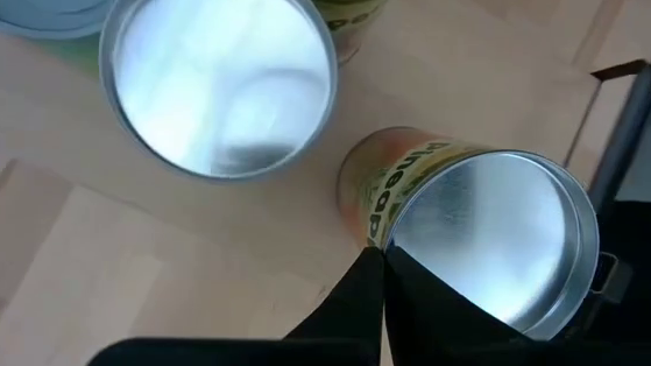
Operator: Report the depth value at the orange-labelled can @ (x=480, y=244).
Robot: 13.2 centimeters
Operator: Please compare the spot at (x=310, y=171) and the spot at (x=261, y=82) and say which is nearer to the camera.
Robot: the spot at (x=261, y=82)
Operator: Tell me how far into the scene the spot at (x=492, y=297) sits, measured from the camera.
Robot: 13.3 centimeters
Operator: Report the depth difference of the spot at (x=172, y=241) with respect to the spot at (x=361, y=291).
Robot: 27.1 centimeters
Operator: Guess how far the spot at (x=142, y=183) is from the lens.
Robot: 34.1 centimeters
